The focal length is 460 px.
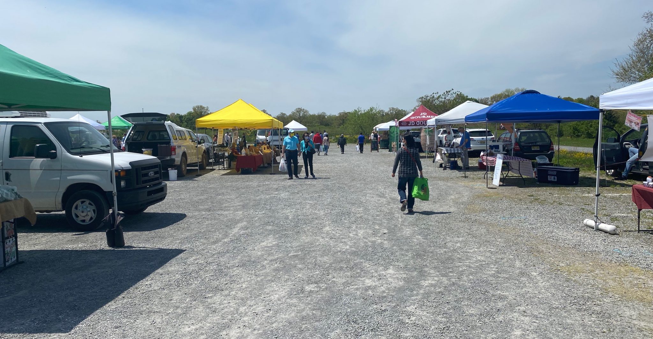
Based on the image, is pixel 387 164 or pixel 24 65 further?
pixel 387 164

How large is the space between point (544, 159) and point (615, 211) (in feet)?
23.1

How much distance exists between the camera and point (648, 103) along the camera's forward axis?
20.7ft

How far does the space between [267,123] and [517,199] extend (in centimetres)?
1030

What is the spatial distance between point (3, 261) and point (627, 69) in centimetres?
3234

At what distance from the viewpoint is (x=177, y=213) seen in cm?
975

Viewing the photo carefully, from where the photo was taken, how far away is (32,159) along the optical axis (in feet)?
26.0

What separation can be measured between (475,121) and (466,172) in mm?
3629

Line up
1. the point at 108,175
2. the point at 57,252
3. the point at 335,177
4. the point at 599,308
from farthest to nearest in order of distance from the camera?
1. the point at 335,177
2. the point at 108,175
3. the point at 57,252
4. the point at 599,308

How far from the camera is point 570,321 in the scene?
4.05 m

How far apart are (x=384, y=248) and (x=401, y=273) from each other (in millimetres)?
1170

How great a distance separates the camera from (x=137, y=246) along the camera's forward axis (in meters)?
6.99

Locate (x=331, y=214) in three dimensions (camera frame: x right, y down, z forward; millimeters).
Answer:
(108, 921, 9367)

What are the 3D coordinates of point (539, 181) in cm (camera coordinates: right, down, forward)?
(659, 38, 1414)

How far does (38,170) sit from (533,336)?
802 centimetres

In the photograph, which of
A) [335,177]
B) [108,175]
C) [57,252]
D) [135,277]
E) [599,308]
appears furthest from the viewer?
[335,177]

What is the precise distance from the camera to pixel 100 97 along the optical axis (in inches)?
265

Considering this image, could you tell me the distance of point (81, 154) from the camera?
8180mm

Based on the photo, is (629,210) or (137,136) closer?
(629,210)

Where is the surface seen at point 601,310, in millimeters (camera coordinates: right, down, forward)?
(2597, 1331, 4309)

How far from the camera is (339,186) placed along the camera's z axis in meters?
13.9

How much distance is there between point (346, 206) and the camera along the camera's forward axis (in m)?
10.3

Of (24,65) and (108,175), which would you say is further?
(108,175)
